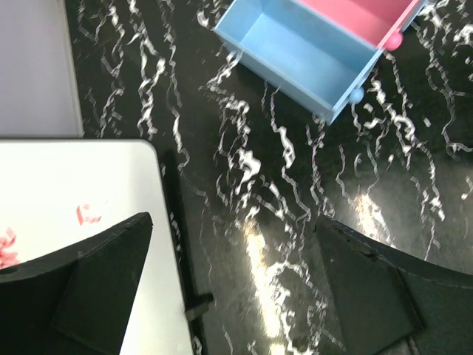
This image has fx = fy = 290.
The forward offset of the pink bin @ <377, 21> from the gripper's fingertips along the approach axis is 0.30 m.
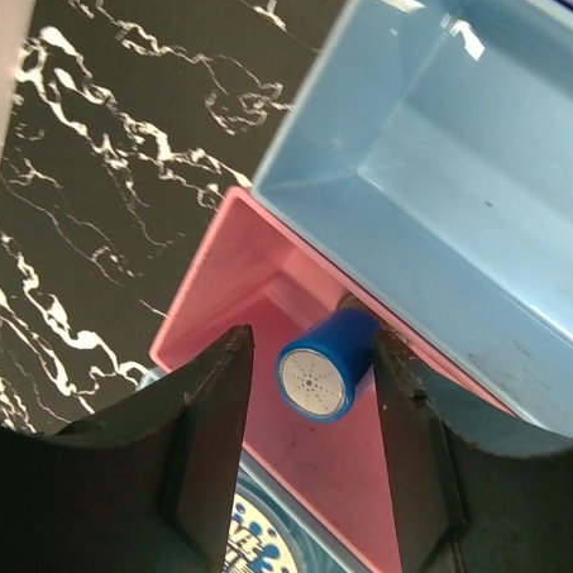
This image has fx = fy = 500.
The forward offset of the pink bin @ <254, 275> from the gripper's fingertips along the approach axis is 0.04 m.
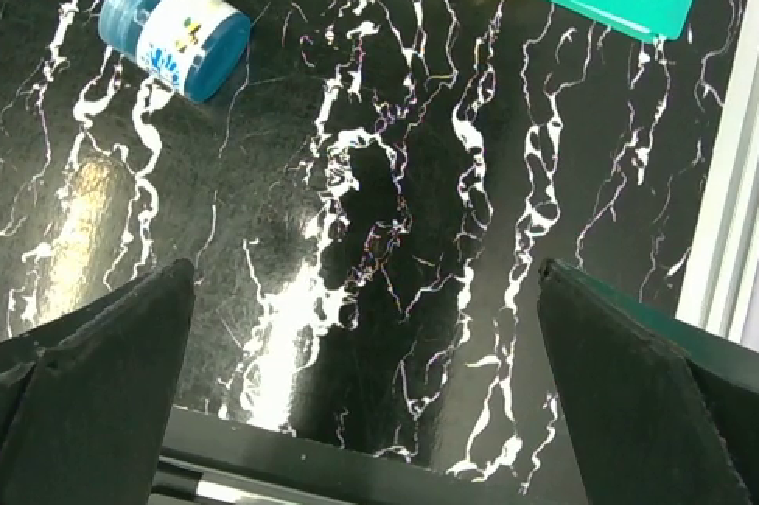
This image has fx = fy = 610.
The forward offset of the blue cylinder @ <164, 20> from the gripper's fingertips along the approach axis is 0.23 m.
